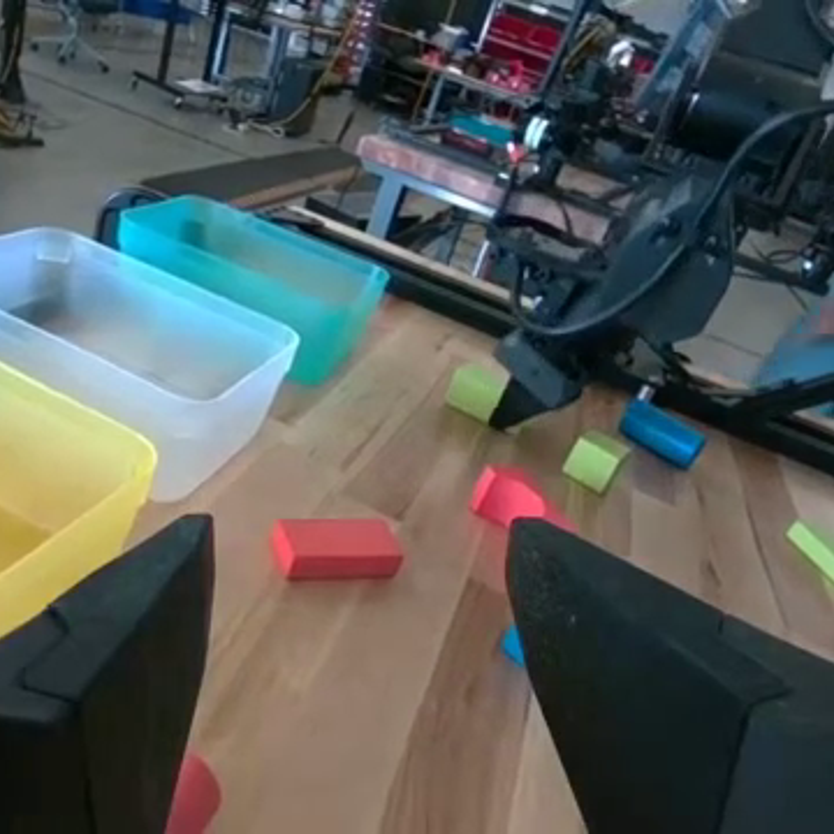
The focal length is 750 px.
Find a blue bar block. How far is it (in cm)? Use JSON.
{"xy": [663, 436], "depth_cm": 58.8}
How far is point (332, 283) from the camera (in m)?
0.61
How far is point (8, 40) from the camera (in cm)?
387.9
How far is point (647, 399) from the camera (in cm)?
68.6
